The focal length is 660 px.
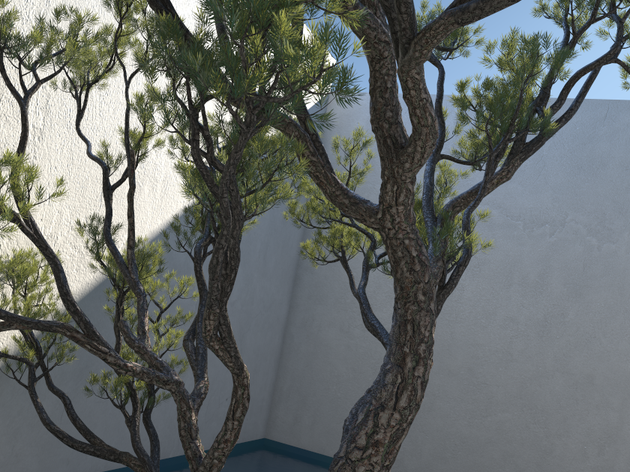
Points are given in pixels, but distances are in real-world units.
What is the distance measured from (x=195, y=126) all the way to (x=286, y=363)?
380 cm

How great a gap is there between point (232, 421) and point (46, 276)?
1.20m

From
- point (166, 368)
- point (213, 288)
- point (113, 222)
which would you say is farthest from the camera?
point (113, 222)

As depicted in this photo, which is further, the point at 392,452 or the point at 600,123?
the point at 600,123

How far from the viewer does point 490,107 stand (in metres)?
2.04

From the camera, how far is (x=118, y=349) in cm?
229

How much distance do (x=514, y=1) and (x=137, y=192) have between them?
256cm

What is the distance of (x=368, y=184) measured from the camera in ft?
16.6

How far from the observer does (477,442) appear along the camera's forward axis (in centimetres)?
441

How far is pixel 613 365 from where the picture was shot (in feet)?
13.8

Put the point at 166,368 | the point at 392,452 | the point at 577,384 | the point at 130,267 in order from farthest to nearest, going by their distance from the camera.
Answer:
the point at 577,384, the point at 130,267, the point at 166,368, the point at 392,452

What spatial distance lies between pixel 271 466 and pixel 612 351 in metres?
2.32

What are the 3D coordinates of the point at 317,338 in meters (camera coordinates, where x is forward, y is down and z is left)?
(4.99, 0.78, -0.02)

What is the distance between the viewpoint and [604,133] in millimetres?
4485

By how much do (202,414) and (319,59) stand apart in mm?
3471

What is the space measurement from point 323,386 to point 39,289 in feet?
8.49

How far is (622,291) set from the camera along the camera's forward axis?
426cm

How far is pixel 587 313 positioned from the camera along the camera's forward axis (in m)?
4.31

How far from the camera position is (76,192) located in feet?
9.74

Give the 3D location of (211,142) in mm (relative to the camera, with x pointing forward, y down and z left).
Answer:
(1467, -203, 226)

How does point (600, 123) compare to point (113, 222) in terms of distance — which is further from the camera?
point (600, 123)

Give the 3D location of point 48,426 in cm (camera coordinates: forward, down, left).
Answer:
(219, 65, 91)

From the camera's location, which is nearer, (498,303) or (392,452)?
(392,452)
